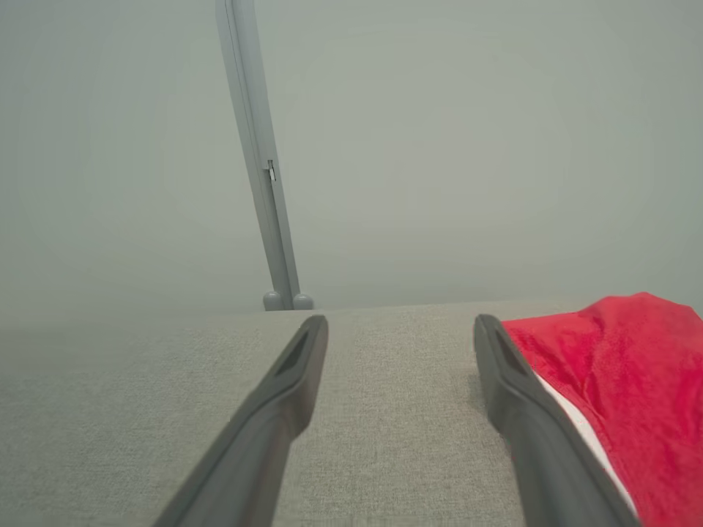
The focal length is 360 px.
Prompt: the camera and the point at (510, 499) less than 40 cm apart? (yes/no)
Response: Yes.

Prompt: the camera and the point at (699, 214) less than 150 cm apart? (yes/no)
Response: Yes.

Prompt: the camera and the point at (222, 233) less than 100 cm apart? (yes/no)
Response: Yes.

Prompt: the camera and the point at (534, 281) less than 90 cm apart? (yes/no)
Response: Yes.

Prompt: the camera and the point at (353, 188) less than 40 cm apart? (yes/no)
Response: No.

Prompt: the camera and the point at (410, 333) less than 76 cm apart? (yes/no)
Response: Yes.

